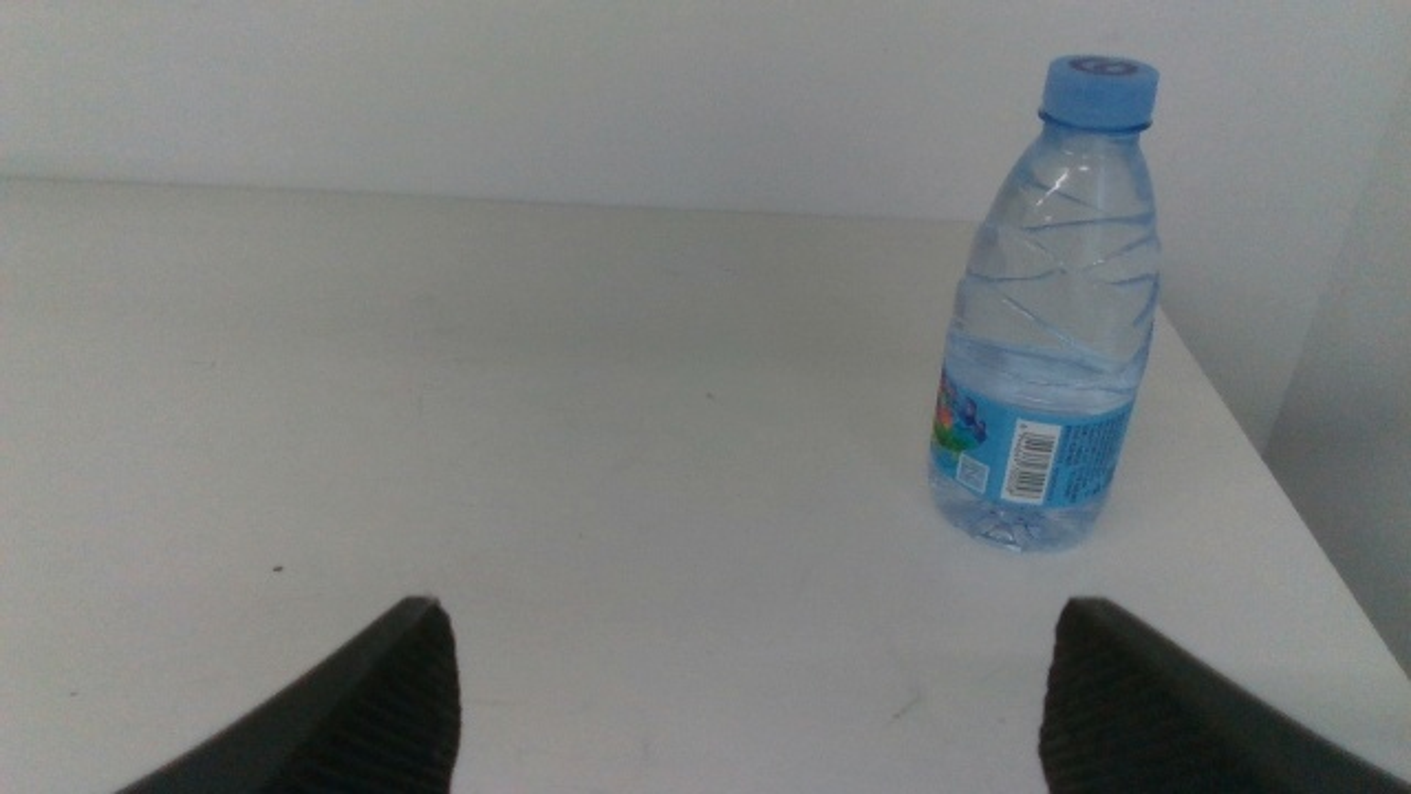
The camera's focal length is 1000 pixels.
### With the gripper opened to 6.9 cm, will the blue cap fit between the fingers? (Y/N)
Y.

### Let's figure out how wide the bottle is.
5.9 cm.

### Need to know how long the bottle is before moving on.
16.5 cm.

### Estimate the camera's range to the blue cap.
28.7 cm.

